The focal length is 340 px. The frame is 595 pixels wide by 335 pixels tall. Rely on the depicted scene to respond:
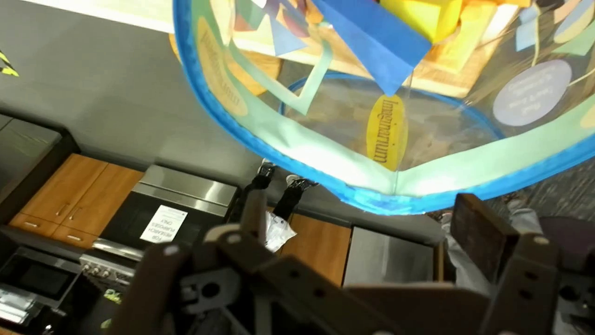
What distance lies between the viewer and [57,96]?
7.023 feet

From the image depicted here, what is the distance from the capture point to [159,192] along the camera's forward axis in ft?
7.45

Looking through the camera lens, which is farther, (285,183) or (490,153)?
(285,183)

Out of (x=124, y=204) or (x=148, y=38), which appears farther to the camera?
(x=124, y=204)

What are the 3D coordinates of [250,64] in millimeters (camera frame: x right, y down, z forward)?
(-44, -94, 313)

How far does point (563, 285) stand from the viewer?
4.41 inches

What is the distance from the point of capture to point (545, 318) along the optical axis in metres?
0.07

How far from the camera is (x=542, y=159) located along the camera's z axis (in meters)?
0.28

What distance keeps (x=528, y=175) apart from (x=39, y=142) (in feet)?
9.18

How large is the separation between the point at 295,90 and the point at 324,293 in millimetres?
284

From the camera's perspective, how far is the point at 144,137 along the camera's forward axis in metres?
2.23

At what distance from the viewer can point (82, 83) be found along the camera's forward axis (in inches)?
78.35

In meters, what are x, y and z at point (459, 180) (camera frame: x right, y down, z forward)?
(0.144, 0.011, 0.303)

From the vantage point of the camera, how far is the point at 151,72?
5.864 ft

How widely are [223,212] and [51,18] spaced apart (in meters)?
1.36

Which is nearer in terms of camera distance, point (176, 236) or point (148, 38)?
point (148, 38)

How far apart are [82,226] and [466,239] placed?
2.44 metres
